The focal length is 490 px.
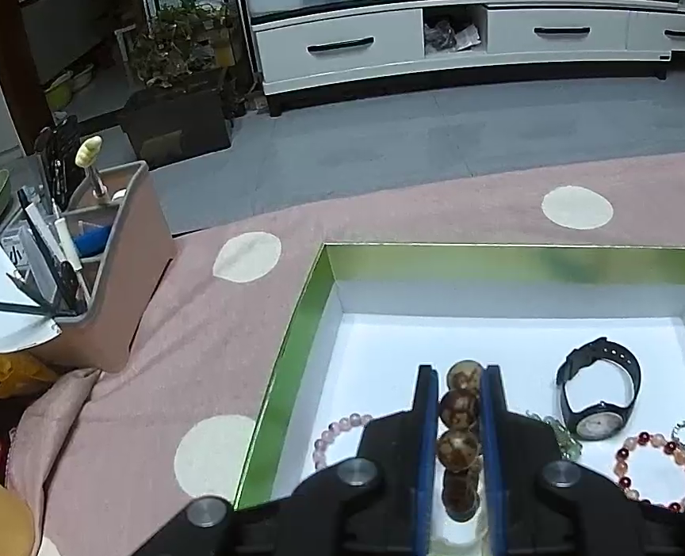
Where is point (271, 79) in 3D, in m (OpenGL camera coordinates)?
(-0.283, 0.708, -1.662)

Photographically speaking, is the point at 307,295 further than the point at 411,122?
No

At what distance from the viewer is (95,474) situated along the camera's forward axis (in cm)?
31.3

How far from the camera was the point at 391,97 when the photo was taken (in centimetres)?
175.2

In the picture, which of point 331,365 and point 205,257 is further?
point 205,257

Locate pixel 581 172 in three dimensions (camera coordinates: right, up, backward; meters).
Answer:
(0.254, 0.115, -0.470)

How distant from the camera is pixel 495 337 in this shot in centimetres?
33.8

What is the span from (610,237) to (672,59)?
2.038 metres

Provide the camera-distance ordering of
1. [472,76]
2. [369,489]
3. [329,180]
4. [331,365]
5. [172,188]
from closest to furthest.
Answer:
[369,489] < [331,365] < [329,180] < [172,188] < [472,76]

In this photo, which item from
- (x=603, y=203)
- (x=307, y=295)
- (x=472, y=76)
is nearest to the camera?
(x=307, y=295)

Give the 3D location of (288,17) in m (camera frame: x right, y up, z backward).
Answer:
(-0.225, 0.874, -1.495)

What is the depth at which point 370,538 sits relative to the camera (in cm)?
7.0

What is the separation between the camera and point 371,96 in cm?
177.4

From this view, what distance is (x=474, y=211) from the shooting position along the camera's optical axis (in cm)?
45.2

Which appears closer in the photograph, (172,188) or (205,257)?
(205,257)

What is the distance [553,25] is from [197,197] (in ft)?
4.568

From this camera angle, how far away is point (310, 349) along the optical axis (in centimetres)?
31.4

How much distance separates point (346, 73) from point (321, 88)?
128mm

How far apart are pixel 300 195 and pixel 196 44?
2.794 ft

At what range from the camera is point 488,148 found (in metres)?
1.394

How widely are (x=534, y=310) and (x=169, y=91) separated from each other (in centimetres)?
163.8

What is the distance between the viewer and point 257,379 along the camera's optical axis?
35.5cm

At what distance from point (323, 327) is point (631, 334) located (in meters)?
0.225
